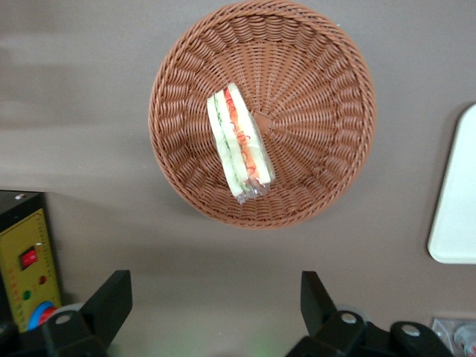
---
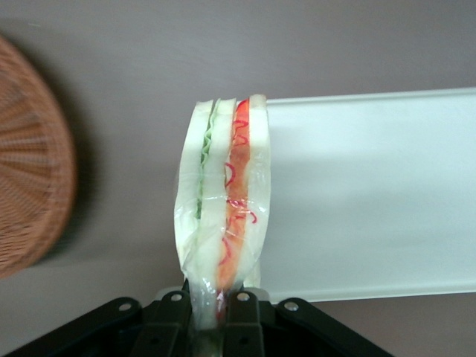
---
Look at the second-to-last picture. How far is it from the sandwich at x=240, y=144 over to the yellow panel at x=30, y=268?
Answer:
38.3 cm or so.
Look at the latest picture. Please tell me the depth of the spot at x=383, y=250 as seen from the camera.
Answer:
About 37.6 cm.
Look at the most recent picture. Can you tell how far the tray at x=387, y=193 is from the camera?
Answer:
It's 35.7 cm away.
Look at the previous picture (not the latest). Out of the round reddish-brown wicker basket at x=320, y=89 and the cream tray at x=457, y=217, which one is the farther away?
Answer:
The cream tray.
